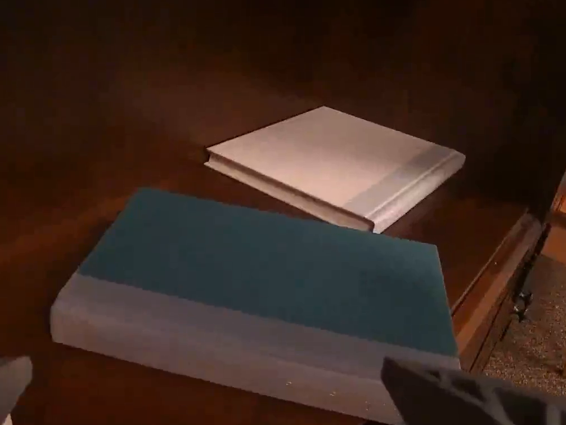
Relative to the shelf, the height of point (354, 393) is 2 centimeters.
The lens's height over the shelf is 25 centimeters.
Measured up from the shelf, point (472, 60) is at 13 centimeters.
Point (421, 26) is 15 centimeters above the shelf.
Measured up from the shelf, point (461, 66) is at 12 centimeters.
